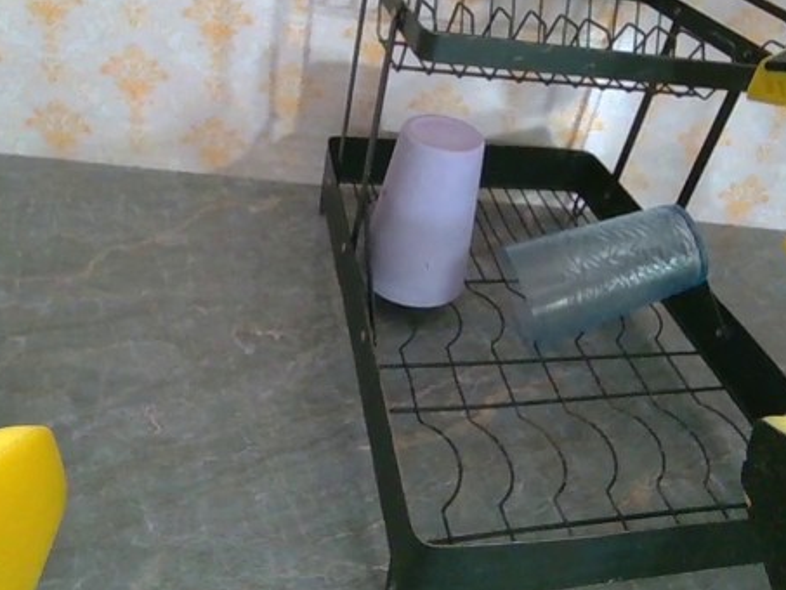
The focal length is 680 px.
To start with the leftmost of the two items in the image, which should the arm pick up, the blue cup at [608, 273] or the lavender cup at [425, 210]?
[1] the lavender cup [2] the blue cup
Answer:
1
From the camera, which is not to the right of the other, the blue cup at [608, 273] or the lavender cup at [425, 210]?
[1] the lavender cup [2] the blue cup
Answer:
1
